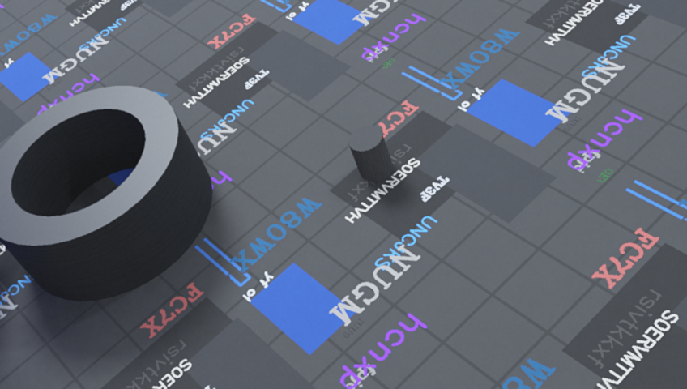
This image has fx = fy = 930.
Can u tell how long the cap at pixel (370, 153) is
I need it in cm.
2.9cm end to end.
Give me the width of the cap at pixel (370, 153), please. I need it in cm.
I'd put it at 1.7cm.
